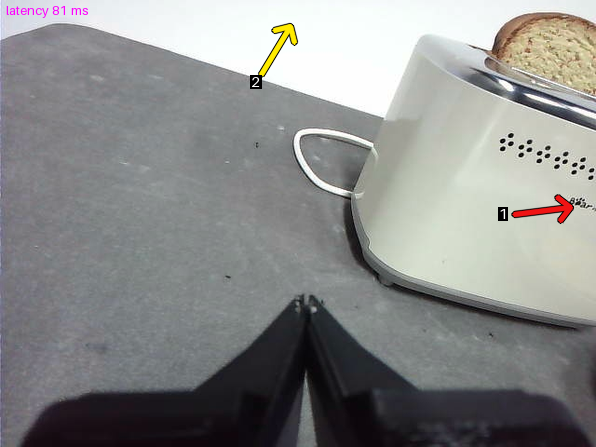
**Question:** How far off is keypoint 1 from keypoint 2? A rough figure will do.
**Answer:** 22 in

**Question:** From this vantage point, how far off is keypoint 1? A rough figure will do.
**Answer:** 12 in

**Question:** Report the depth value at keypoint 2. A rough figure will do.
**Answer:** 28 in

